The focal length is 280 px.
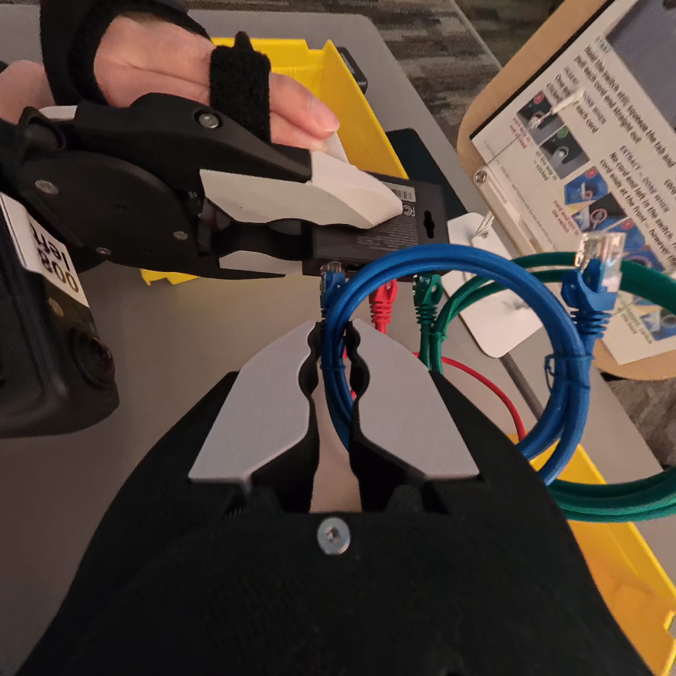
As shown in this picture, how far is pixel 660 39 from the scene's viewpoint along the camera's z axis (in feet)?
0.716

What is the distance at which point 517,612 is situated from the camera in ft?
0.137

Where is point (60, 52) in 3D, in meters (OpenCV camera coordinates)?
(-0.092, -0.095, 0.094)

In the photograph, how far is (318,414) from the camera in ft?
1.069

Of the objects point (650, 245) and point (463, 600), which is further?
point (650, 245)

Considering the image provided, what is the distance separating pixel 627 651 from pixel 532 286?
0.349ft

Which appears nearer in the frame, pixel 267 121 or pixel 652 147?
pixel 267 121

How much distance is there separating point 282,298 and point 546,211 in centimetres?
30.0

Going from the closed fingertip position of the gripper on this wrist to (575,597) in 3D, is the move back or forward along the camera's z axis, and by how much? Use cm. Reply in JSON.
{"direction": "back", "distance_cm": 9.9}

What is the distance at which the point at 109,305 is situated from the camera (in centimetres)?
29.2

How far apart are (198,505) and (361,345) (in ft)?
0.231

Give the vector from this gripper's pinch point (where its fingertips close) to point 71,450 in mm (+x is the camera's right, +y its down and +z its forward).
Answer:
(-235, 107, 107)

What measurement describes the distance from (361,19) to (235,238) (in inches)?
28.05

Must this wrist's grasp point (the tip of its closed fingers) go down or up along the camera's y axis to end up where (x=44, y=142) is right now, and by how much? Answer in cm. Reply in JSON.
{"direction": "up", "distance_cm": 5.6}

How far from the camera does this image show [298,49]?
0.334 metres

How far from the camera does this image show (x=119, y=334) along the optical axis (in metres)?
0.288

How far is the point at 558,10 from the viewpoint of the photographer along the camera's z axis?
9.83 inches

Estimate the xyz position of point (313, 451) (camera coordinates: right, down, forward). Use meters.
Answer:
(-0.007, 0.030, 0.076)

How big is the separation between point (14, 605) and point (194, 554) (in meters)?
0.326

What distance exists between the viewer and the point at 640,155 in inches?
9.51

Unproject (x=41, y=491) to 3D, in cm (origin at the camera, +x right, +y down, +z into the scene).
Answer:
(-24.9, 12.9, 23.8)

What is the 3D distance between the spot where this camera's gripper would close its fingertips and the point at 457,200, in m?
0.473

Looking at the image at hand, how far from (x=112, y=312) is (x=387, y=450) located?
33.4 cm

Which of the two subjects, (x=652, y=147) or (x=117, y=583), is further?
(x=652, y=147)

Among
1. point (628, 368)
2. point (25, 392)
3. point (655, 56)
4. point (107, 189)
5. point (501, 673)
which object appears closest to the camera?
point (501, 673)

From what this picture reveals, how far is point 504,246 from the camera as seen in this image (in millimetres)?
501

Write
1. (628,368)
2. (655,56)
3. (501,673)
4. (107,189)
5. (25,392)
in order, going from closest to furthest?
(501,673) → (25,392) → (107,189) → (655,56) → (628,368)
